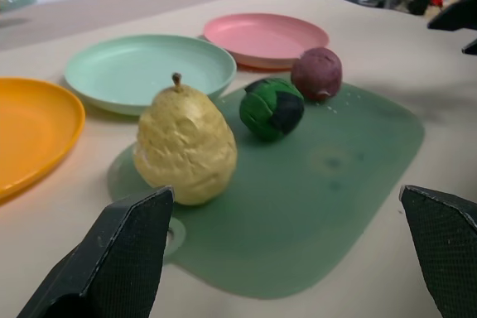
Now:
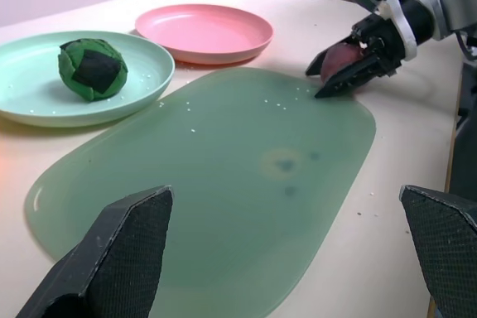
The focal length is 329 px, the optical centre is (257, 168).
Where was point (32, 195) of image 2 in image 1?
[113, 169]
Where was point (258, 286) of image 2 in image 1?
[300, 263]
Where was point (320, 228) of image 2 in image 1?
[361, 221]
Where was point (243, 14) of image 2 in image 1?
[301, 23]
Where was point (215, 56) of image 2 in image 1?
[273, 61]
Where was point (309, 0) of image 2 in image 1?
[367, 12]
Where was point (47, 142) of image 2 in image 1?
[125, 127]
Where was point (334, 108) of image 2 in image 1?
[384, 114]
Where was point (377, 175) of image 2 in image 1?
[422, 178]
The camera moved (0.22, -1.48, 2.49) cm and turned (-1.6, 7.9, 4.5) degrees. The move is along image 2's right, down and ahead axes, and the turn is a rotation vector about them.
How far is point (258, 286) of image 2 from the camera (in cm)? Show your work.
Match in image 1: (300, 263)
Lens distortion: small
With the camera's turn undone = (300, 263) rotated by (1.6, -7.9, -4.5) degrees = (261, 250)
Parallax in y = 250 - 286 = -36 px
Pixels from centre = 250 - 168 = 82 px
Depth = (focal length * move down - pixels from centre * move ahead) / parallax = (329 * (-1.48) - 82 * 2.49) / (-36) = (-486.92 - 204.18) / (-36) = -691.1 / (-36) = 19.2 cm
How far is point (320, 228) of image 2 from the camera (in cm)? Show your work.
Match in image 1: (361, 221)
Lens distortion: small
With the camera's turn undone = (361, 221) rotated by (1.6, -7.9, -4.5) degrees = (316, 204)
Parallax in y = 204 - 228 = -24 px
Pixels from centre = 204 - 168 = 36 px
Depth = (focal length * move down - pixels from centre * move ahead) / parallax = (329 * (-1.48) - 36 * 2.49) / (-24) = (-486.92 - 89.64) / (-24) = -576.56 / (-24) = 24.0 cm
